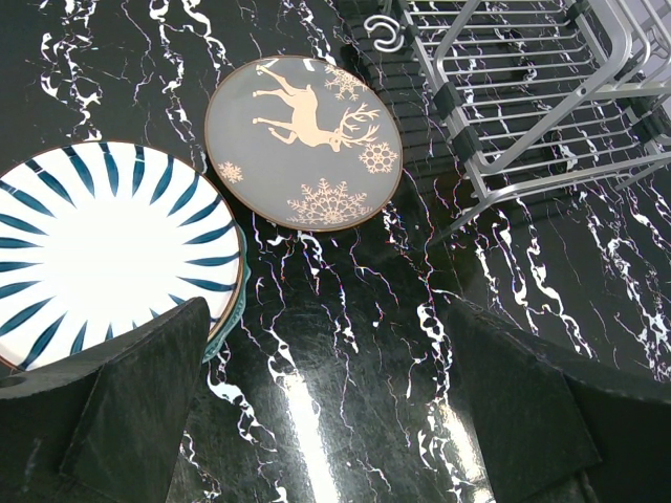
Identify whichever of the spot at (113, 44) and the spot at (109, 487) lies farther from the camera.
the spot at (113, 44)
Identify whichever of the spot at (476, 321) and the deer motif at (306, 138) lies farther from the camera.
the deer motif at (306, 138)
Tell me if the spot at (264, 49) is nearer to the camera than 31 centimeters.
no
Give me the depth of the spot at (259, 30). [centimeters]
49.8 centimeters
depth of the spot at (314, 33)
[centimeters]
52.1 centimeters
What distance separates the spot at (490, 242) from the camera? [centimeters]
49.4 centimeters
